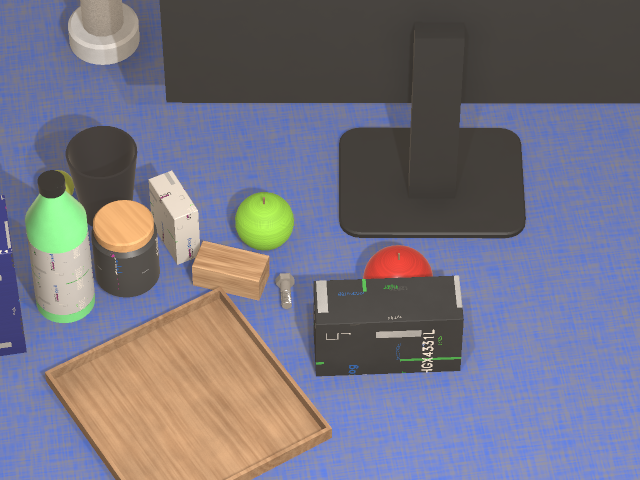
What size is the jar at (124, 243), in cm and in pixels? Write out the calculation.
True size ≈ 11.3 cm
Edges: (120, 200), (130, 296)
Size in pixels = √((130 − 120)² + (296 − 200)²) = 97 px
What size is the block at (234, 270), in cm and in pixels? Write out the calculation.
True size ≈ 8.6 cm
Edges: (194, 261), (267, 278)
Size in pixels = √((267 − 194)² + (278 − 261)²) = 75 px
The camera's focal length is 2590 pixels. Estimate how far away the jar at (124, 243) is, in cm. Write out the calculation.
Distance = focal length × true size ÷ size in pixels = 2590 × 11.3 ÷ 97 = 301.7 cm
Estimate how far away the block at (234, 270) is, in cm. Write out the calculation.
Distance = focal length × true size ÷ size in pixels = 2590 × 8.6 ÷ 75 = 297.0 cm
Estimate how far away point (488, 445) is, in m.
2.849
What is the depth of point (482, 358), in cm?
292.7
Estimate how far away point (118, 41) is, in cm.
319.9
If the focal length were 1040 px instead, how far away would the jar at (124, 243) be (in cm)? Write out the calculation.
Distance = focal length × true size ÷ size in pixels = 1040 × 11.3 ÷ 97 = 121.2 cm
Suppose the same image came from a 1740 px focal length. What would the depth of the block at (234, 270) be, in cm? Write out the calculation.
Distance = focal length × true size ÷ size in pixels = 1740 × 8.6 ÷ 75 = 199.5 cm
